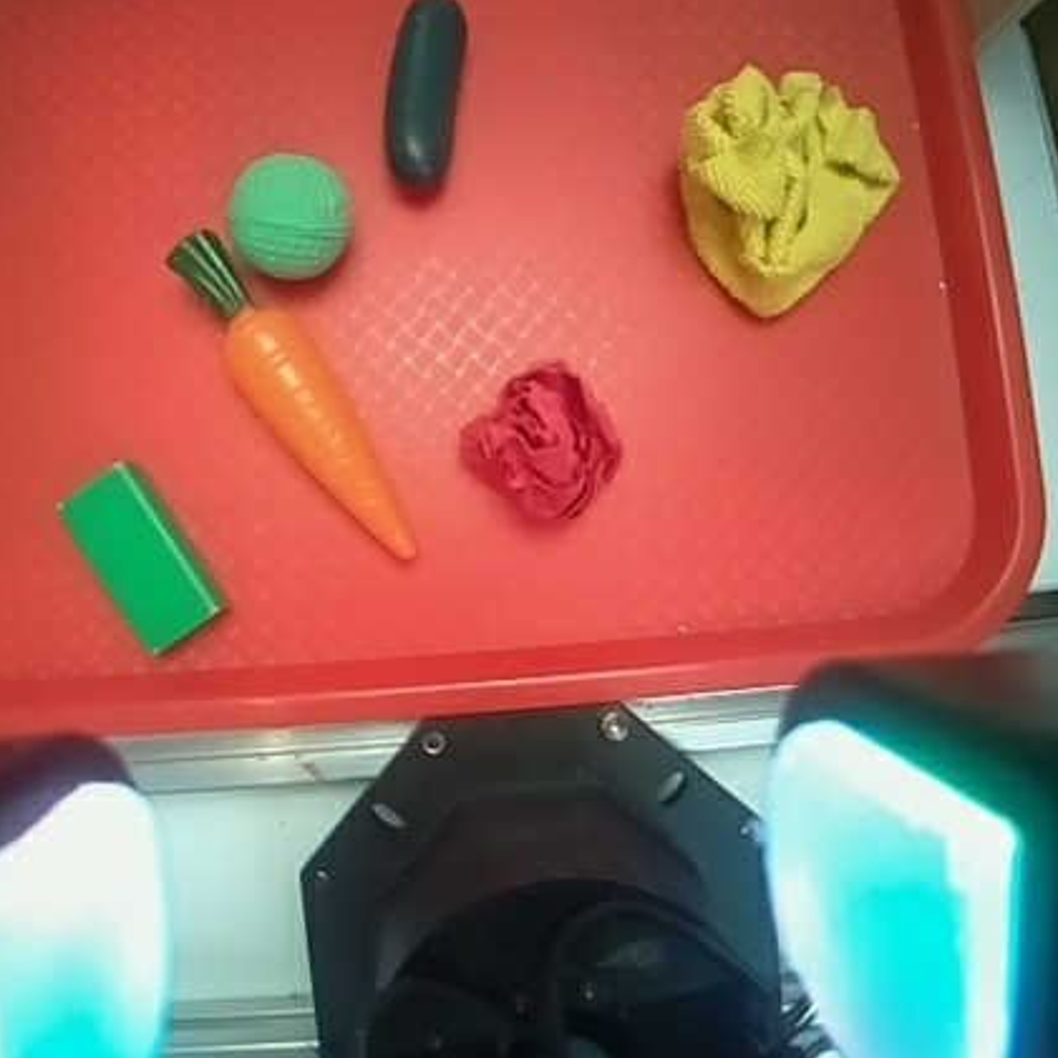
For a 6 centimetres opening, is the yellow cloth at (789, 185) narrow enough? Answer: no
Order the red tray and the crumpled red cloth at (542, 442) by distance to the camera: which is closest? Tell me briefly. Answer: The crumpled red cloth, by the look of it.
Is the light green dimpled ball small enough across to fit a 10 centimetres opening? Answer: yes
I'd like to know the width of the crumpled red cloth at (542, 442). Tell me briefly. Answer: About 4.3 centimetres across.
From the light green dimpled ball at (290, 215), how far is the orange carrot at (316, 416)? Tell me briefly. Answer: Estimated: 6.4 centimetres.
